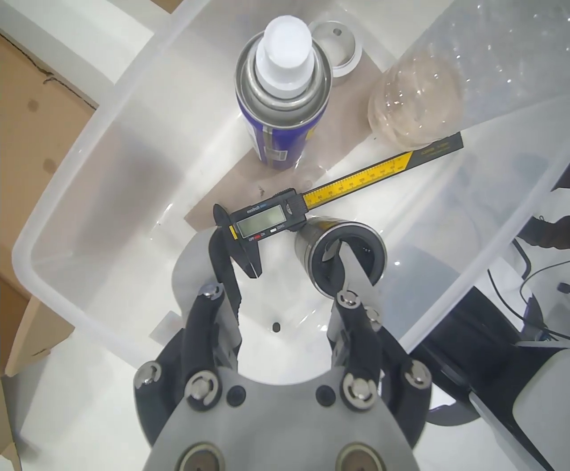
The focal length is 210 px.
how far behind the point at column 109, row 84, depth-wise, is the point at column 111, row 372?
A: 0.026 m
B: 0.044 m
B
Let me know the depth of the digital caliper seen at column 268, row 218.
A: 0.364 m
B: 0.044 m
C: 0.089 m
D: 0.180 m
D
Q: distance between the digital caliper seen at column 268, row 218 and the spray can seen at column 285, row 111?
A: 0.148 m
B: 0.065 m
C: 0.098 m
C
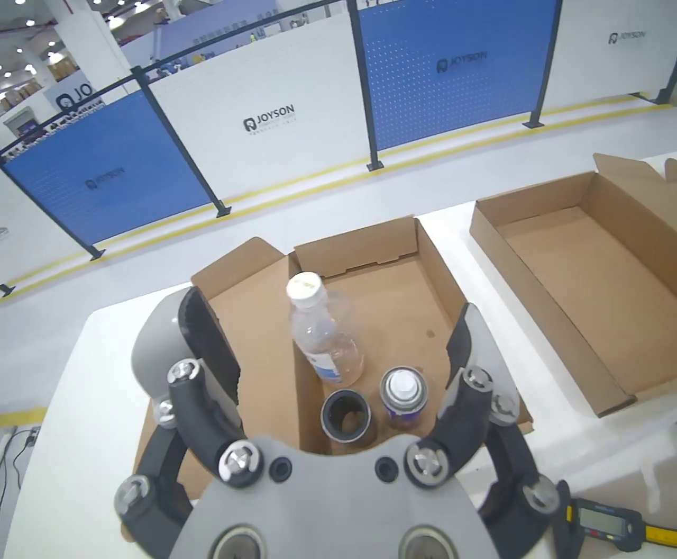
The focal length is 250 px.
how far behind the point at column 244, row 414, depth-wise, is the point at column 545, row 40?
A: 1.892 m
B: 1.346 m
B
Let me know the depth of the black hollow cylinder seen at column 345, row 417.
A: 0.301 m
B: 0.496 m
A
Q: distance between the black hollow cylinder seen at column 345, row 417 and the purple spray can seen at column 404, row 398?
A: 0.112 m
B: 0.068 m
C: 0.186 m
A
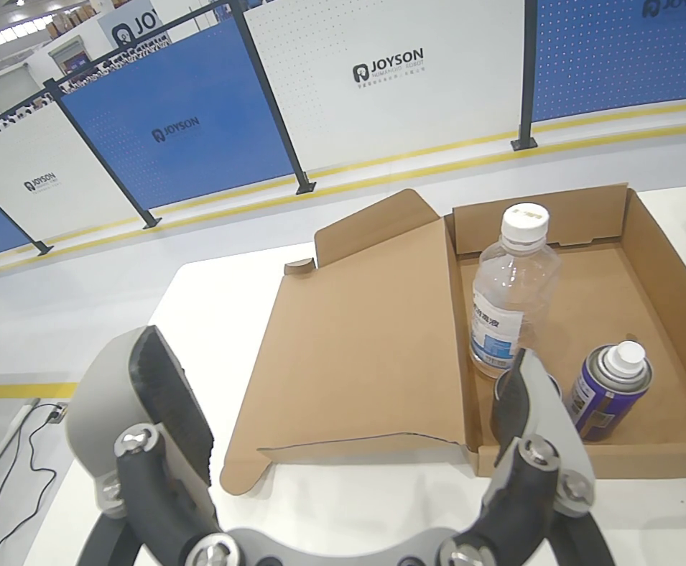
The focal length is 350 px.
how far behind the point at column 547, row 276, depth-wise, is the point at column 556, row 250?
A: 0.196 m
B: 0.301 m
A
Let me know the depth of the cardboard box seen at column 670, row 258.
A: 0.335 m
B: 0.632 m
A
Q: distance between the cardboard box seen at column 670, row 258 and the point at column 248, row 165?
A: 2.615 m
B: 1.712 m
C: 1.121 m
A
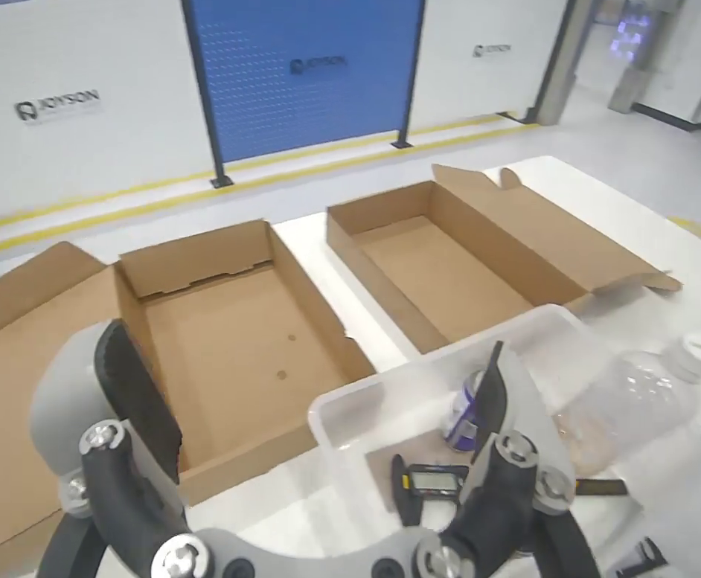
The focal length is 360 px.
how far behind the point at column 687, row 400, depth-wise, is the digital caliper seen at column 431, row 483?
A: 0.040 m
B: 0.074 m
B
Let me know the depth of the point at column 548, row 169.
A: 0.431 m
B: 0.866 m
B
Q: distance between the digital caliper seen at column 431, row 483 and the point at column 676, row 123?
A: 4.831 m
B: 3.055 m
A
